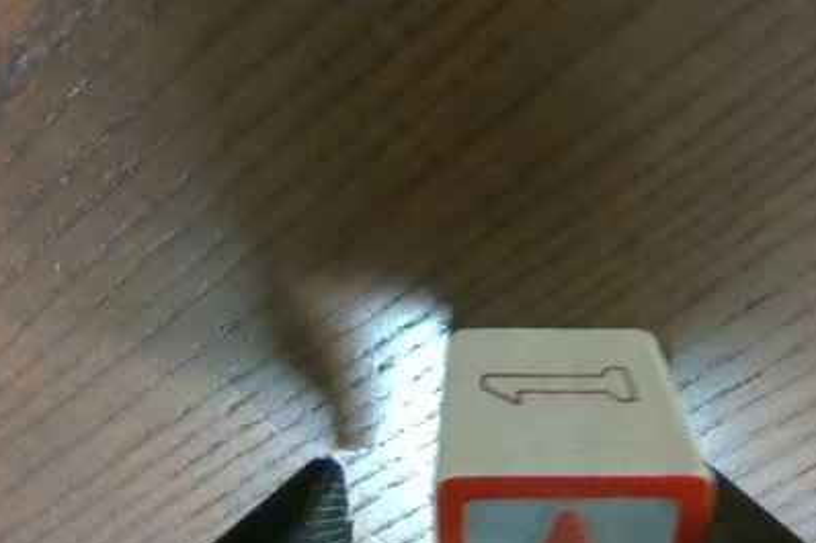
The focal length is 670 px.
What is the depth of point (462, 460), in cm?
7.1
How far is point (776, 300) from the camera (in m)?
0.09
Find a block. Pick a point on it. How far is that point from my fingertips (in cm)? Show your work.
Where the fingertips would meet: at (495, 509), depth ~ 9.5 cm
Block: at (573, 484), depth ~ 6.9 cm
Ahead = object depth - fingertip depth = 6.9 - 9.5 = -2.6 cm
Right of the fingertips ~ 0.8 cm
Down from the fingertips ~ -1.2 cm
Straight-line distance = sqrt(ahead**2 + right**2 + down**2) = sqrt((-2.6)**2 + 0.8**2 + (-1.2)**2) = 3.0 cm
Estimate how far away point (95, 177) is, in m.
0.08
